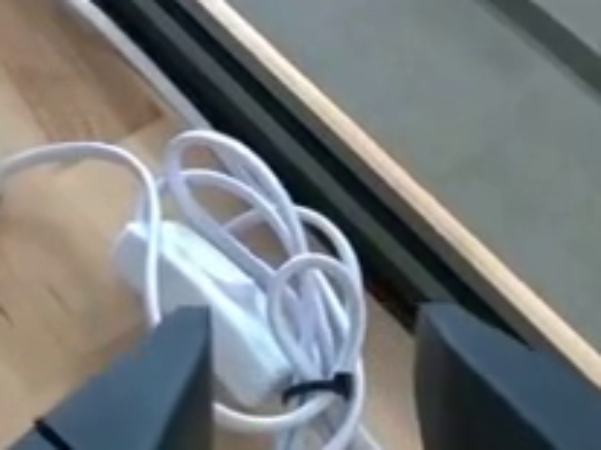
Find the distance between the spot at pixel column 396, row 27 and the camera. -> Approximately 1.61 metres
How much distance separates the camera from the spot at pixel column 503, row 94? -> Approximately 1.57 metres
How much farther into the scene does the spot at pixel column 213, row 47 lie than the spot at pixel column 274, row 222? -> Approximately 0.04 metres
